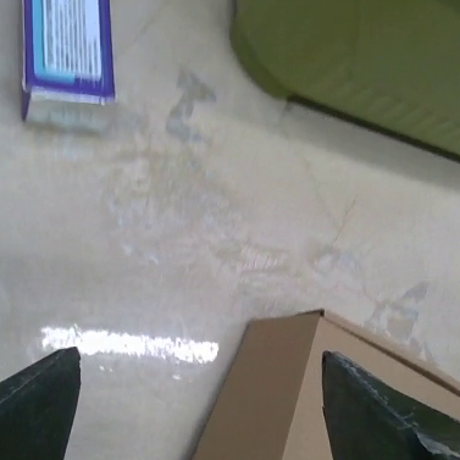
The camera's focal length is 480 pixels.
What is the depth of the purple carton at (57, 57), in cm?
25.6
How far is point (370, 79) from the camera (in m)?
0.326
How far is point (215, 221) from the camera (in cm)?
32.5
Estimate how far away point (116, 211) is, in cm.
29.4
